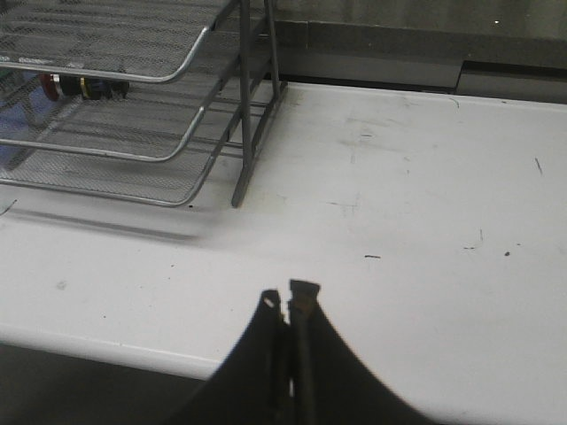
Measured in 3D, the distance from the surface at (321,83) to the surface at (355,307) is 16.4 inches.
The camera is separated from the surface at (355,307) by 15.0 inches.
Taking depth into account, the surface at (353,29) and the surface at (525,45) are 8.9 inches apart.
From the viewpoint of this photo, the surface at (353,29) is 24.1 inches away.
The surface at (321,83) lies at roughly 27.2 inches from the camera.
As for the surface at (541,366) and the surface at (269,387), the farther away is the surface at (541,366).
